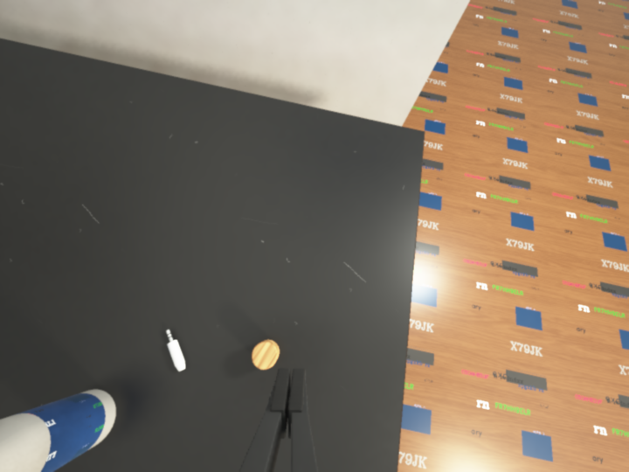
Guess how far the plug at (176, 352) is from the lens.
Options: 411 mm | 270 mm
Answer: 270 mm
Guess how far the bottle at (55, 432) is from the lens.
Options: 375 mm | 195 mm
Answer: 195 mm
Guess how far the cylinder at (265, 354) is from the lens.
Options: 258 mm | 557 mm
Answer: 258 mm
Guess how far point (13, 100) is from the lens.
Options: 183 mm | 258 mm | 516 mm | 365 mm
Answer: 365 mm
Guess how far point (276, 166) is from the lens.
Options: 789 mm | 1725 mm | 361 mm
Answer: 361 mm
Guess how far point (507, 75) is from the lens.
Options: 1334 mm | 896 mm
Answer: 1334 mm
